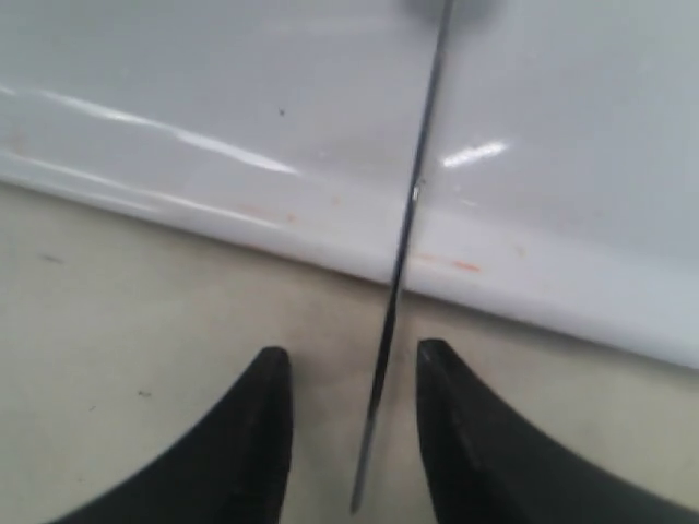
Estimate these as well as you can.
What's the front-to-back distance from the spot at (x=261, y=436) to the spot at (x=390, y=493), relative to the camera in centimetres?
5.4cm
Estimate the camera's range to the spot at (x=306, y=284). Answer in centimetres.
12.5cm
Guess how far the spot at (x=304, y=102) is from the lens. Answer in centimetres.
11.2cm
Can you estimate how far the spot at (x=306, y=284) is from the spot at (x=304, y=102) in centimetres?
4.1cm
how far between the spot at (x=261, y=436) and the spot at (x=390, y=493)
Answer in centimetres.
6.9cm
